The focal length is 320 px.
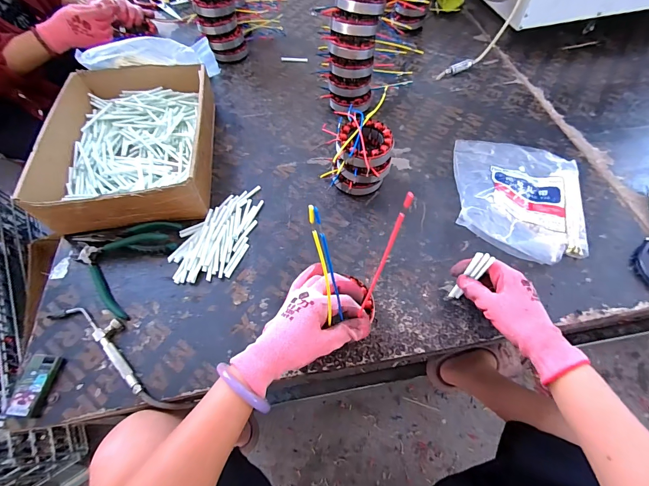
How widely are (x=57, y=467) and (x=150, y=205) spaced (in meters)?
0.725

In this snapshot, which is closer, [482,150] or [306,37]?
[482,150]

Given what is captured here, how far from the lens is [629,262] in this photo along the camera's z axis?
477mm

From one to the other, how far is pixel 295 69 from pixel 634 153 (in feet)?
2.272

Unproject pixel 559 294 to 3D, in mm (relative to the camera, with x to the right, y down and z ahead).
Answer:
(325, 71, 452)

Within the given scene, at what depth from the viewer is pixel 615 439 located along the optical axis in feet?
0.943

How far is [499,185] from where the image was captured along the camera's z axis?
508 millimetres

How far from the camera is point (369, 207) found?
0.538 meters

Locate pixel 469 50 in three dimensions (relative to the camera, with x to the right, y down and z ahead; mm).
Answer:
(341, -457, 748)

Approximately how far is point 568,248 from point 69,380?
70.4 centimetres

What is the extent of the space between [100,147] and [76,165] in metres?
0.054

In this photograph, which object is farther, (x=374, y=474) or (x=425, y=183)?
(x=374, y=474)

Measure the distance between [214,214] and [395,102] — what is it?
44.0 cm

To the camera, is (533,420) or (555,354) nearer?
(555,354)

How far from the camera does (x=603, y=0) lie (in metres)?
0.707

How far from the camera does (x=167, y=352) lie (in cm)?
41.7

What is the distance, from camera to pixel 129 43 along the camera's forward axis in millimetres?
582

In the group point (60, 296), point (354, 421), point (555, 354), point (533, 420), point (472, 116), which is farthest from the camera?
point (354, 421)

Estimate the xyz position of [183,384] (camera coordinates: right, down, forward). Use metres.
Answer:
(-0.172, 0.173, 0.399)

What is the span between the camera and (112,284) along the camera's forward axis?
463mm

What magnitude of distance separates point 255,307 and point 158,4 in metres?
0.926

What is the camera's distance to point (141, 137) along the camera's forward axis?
580 mm

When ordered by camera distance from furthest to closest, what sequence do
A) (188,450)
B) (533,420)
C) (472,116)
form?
1. (472,116)
2. (533,420)
3. (188,450)
